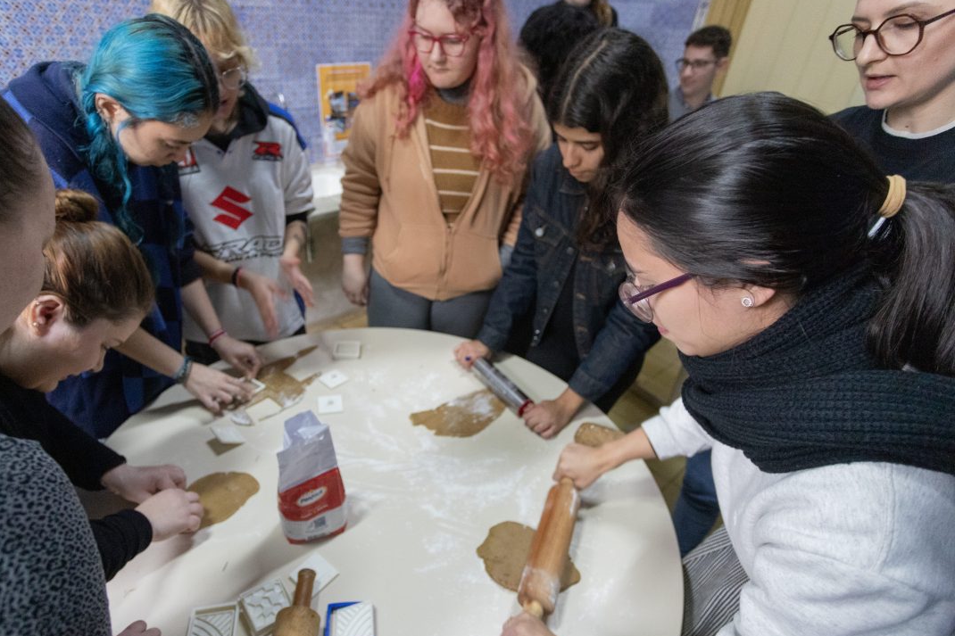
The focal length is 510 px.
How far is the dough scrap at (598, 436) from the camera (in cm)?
131.3
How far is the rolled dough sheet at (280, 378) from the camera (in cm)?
151.6
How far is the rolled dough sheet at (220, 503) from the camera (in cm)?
116.8
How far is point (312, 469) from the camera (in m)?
1.009
